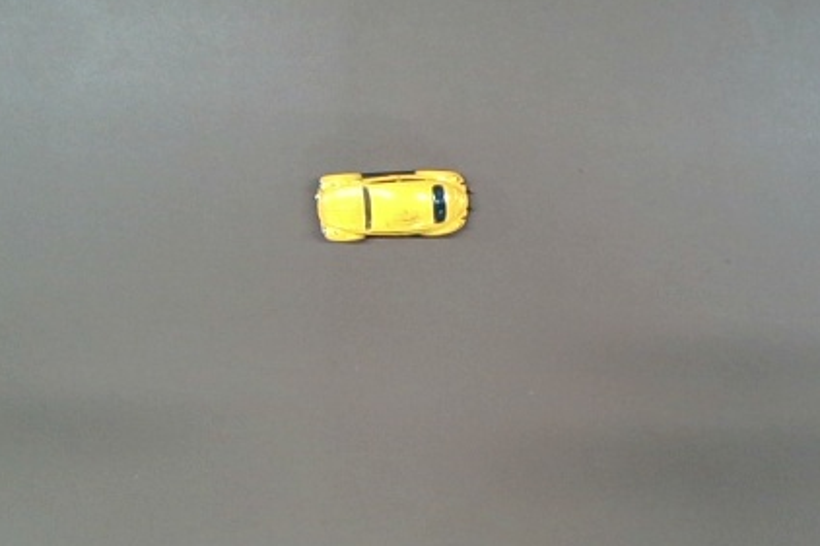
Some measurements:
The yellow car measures 0.045m across.
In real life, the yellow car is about 0.105m long.
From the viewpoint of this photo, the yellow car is 0.517m away.
